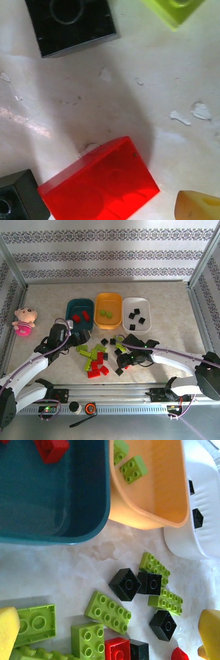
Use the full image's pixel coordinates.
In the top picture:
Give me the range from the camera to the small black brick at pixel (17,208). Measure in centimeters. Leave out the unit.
11.6
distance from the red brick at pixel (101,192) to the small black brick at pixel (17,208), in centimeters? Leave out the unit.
4.5
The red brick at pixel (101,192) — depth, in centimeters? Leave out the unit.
10.8
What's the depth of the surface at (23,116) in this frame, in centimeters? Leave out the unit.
12.7
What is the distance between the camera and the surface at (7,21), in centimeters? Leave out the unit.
11.7
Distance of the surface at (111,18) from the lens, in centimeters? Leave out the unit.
8.9
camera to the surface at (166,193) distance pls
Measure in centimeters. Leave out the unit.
12.5
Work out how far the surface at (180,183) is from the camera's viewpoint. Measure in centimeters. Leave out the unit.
12.3
